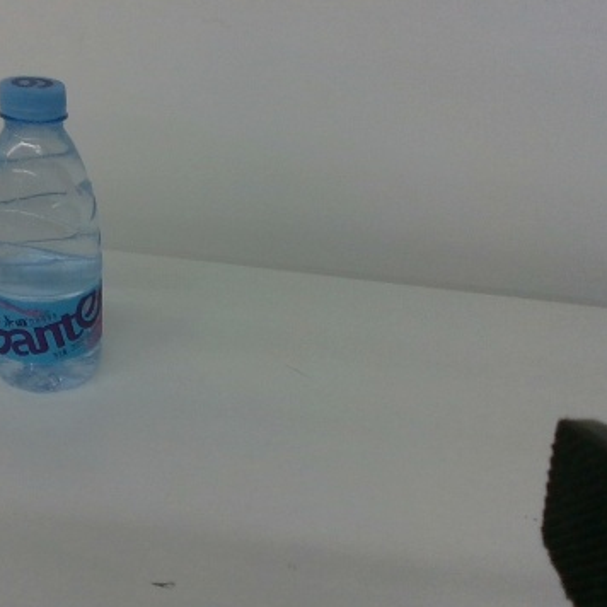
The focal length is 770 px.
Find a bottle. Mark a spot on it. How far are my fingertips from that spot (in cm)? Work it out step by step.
Where the fingertips would meet: pixel (253, 513), depth ≈ 11.9 cm
Bottle: pixel (38, 248), depth ≈ 38.5 cm
Forward = object depth − fingertip depth = 38.5 − 11.9 = 26.6 cm
Right of the fingertips ≈ -9.1 cm
Down from the fingertips ≈ -6.1 cm
Straight-line distance = √(forward² + right² + down²) = √(26.6² + (-9.1)² + (-6.1)²) = 28.8 cm
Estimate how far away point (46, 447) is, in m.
0.395
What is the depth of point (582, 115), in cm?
57.3
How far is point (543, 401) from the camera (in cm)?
47.8
